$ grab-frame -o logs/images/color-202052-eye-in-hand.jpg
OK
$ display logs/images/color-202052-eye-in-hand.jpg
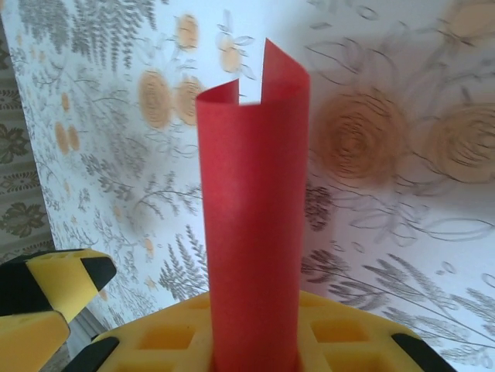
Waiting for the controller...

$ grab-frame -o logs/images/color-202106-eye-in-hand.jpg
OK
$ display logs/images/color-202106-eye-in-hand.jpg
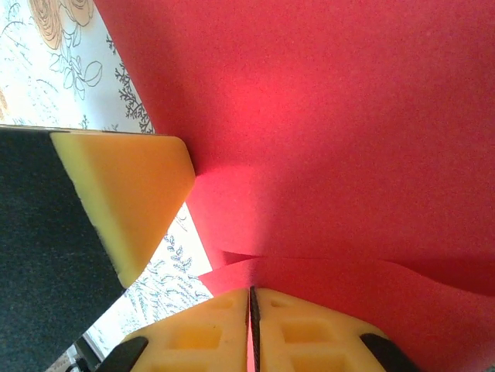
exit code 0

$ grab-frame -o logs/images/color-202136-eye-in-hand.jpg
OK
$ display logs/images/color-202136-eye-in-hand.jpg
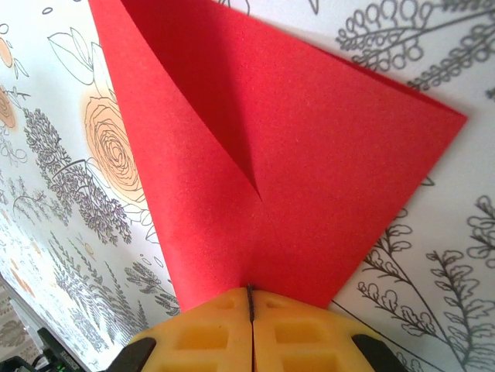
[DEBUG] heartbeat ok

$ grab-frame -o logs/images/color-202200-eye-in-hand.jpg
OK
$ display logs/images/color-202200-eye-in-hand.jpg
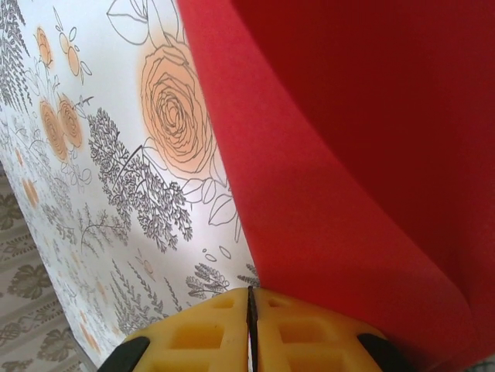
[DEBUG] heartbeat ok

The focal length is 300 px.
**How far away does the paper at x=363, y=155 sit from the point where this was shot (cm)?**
5.5 cm.

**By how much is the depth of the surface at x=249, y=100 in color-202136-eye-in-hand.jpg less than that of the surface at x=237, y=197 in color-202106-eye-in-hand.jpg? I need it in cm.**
2.4 cm.

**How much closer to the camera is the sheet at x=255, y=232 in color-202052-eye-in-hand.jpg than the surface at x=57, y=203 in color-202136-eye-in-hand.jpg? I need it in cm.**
12.5 cm.

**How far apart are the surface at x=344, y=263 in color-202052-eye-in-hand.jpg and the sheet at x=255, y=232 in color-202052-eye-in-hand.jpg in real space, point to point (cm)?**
10.9 cm.

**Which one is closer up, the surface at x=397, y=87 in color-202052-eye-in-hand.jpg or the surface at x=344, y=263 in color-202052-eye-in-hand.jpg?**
The surface at x=397, y=87 in color-202052-eye-in-hand.jpg.

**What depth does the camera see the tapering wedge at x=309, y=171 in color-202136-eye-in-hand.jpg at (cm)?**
6.0 cm.

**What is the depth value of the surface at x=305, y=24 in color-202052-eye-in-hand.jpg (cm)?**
12.6 cm.

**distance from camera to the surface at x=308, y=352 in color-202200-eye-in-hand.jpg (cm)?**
5.8 cm.

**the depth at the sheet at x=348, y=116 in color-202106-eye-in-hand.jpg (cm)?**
5.4 cm.

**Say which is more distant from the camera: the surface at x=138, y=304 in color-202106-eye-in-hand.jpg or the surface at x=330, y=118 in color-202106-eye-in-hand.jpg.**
The surface at x=138, y=304 in color-202106-eye-in-hand.jpg.

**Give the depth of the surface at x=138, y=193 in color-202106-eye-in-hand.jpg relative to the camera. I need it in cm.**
6.8 cm.

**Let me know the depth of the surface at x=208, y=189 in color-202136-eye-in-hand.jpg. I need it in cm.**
7.8 cm.

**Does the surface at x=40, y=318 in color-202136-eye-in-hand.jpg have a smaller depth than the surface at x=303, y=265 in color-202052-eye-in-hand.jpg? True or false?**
False.

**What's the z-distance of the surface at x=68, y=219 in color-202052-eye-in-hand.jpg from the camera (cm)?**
42.3 cm.

